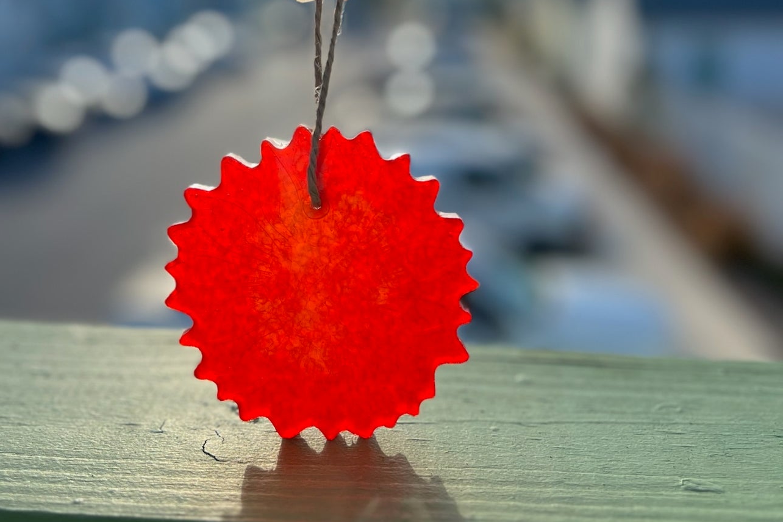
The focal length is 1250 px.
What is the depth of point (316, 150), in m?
0.308
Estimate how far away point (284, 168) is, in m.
0.314
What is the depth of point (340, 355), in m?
0.309
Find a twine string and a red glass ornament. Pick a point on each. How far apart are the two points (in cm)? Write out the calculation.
Twine string: pixel (322, 83), depth ≈ 30.4 cm
Red glass ornament: pixel (321, 287), depth ≈ 30.9 cm
Gap across the image ≈ 5.0 cm
Depth gap = 30.9 − 30.4 = 0.5 cm
Total distance = √(gap across the image² + depth gap²) = √(5.0² + 0.5²) = 5.0 cm
